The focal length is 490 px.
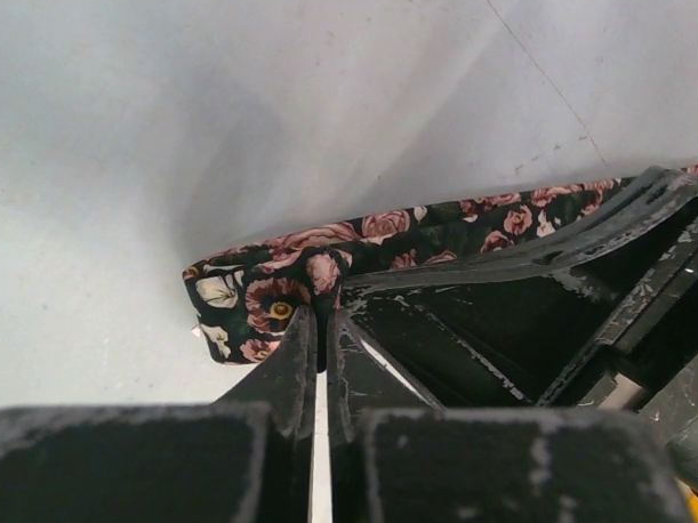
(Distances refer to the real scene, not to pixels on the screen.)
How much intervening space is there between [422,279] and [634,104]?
7.60 inches

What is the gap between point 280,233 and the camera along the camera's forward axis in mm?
188

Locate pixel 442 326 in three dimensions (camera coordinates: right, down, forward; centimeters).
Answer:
(3.1, 2.1, 16.3)

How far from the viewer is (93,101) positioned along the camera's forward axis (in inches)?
5.67

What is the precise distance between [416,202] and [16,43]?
15.2 centimetres

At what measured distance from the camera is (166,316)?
0.575 ft

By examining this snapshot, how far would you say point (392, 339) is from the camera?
170 millimetres

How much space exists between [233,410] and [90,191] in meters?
0.141

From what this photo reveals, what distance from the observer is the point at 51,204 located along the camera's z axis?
147 mm

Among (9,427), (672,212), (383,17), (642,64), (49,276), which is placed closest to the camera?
(9,427)

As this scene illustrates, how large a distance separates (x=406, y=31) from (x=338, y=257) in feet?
0.332

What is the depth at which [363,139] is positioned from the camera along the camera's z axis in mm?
194

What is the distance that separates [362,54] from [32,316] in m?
0.146

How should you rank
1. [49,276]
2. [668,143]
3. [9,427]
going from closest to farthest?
[9,427] < [49,276] < [668,143]

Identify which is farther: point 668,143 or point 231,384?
point 668,143

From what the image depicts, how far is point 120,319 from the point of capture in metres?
0.167

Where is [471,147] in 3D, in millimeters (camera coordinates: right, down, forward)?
(55, -51, 223)

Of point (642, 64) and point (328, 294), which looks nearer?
point (328, 294)

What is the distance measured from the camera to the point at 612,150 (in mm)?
274

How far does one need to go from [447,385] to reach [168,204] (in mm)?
112

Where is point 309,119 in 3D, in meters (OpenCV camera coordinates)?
(-0.015, -0.052, 0.180)

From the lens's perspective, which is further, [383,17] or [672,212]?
[383,17]

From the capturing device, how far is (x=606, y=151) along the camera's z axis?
0.891 feet
